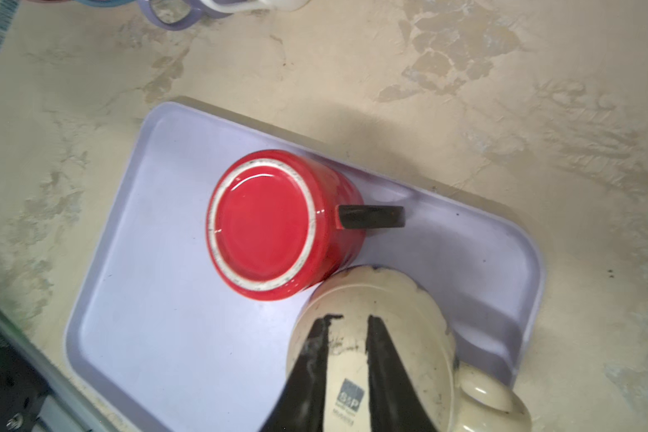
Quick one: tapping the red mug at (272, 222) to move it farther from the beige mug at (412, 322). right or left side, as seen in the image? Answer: right
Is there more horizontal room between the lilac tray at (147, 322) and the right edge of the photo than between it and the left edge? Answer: yes
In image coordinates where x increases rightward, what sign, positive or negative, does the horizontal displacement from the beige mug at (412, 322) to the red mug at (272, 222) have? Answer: negative
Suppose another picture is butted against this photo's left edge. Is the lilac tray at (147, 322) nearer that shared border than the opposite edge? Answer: yes
